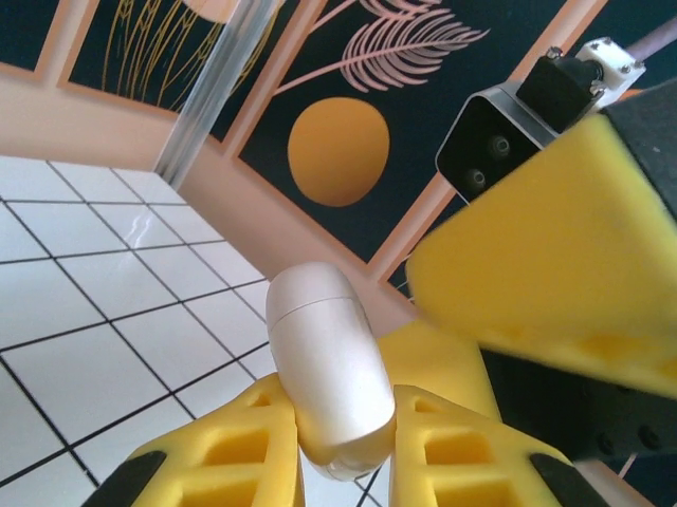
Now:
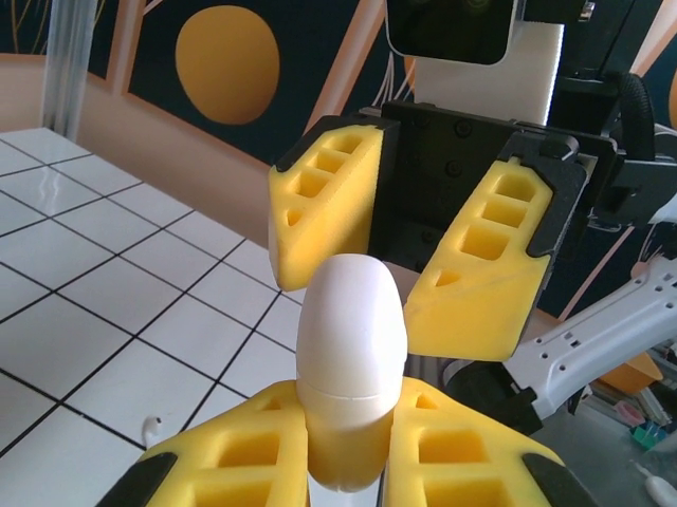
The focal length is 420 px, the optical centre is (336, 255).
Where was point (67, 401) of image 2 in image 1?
[76, 449]
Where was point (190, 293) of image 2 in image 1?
[241, 361]
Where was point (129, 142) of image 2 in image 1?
[224, 201]
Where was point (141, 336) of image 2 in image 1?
[178, 395]
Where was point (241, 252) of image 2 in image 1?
hidden
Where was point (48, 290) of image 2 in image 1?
[103, 319]
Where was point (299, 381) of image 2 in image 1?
on the gripper
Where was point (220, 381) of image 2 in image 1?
hidden
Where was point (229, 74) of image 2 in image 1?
[335, 158]
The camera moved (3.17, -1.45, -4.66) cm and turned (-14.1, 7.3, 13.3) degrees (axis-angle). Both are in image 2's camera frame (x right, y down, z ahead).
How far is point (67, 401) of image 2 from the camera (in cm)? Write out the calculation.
In image 1: (76, 449)
Lens distortion: small
Without the rotation = (76, 449) rotated by (14.1, -7.3, -13.3) degrees = (67, 403)
Shift in y = 403 - 401 = 2 px, too small to triangulate
Depth: about 35.7 cm
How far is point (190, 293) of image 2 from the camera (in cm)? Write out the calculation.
In image 1: (241, 361)
Lens distortion: small
Without the rotation = (241, 361) rotated by (14.1, -7.3, -13.3) degrees = (203, 283)
Shift in x = 203 - 190 = 13 px
Pixels from centre = 203 - 336 = -133 px
Depth = (focal length * move right - pixels from centre * move ahead) / shift = (420 * 3.17 - (-133) * (-4.66)) / 13 = (1331.4 - 619.78) / 13 = 711.62 / 13 = 54.7 cm
